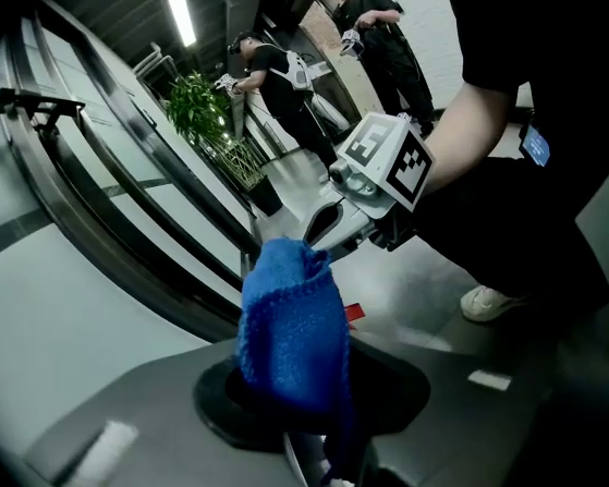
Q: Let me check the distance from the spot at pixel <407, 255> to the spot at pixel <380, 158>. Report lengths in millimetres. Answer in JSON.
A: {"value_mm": 649}
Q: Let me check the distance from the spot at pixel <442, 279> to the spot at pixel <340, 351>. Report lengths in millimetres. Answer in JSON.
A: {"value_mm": 642}
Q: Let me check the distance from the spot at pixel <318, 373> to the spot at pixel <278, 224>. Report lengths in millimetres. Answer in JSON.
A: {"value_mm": 1788}
